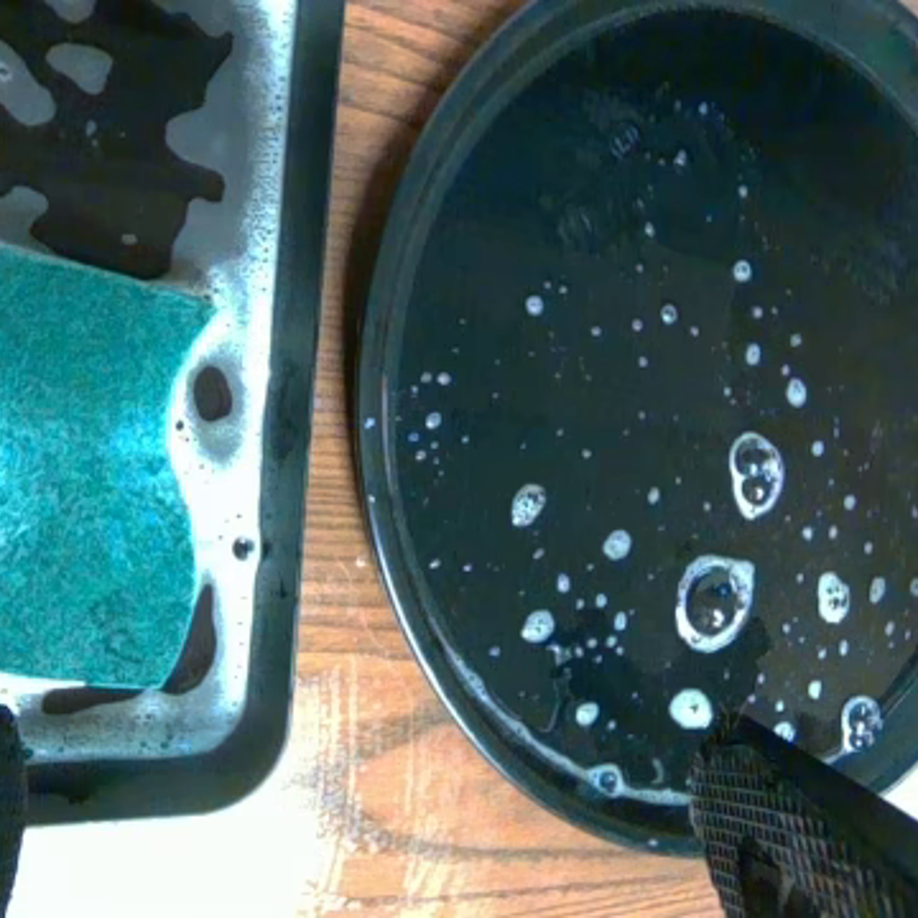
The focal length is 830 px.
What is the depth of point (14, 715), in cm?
24.2
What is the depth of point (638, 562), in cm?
32.6
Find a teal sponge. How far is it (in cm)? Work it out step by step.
Position in the image: (62, 473)
Edge pixels: (50, 676), (78, 267)
Size in the image = sqrt((78 - 50)**2 + (676 - 267)**2) = 410 px
Actual size ~ 11.3 cm
Distance from the camera = focal length * actual size / size in the image = 830 * 11.3 / 410 = 22.9 cm
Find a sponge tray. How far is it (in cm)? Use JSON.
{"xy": [228, 756], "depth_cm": 26.3}
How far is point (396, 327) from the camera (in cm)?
27.8
